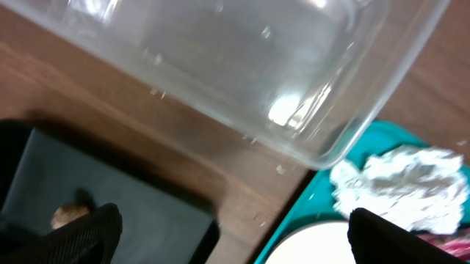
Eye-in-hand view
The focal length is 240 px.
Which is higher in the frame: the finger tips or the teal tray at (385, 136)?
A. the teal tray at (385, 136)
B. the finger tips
A. the teal tray at (385, 136)
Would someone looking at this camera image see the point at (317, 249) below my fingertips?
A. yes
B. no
A. yes
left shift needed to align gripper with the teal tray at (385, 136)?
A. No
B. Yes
A. No
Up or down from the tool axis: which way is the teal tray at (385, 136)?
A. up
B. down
B. down
